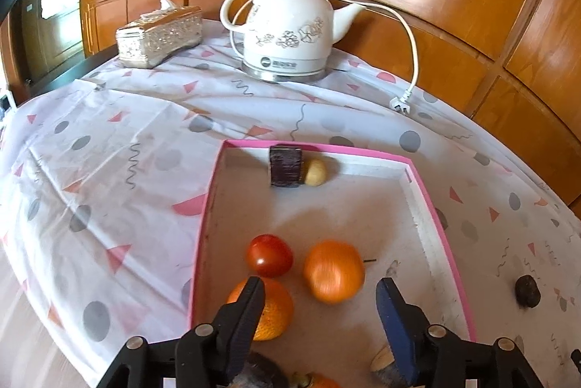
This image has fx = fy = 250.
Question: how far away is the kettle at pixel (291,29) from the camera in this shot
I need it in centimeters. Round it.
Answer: Somewhere near 28 cm.

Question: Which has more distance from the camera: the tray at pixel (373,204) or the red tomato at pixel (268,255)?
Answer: Looks like the tray.

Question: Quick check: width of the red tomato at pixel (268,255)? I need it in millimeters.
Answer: Roughly 31 mm.

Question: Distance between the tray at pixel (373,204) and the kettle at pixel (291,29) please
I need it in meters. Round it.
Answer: Around 0.28 m.

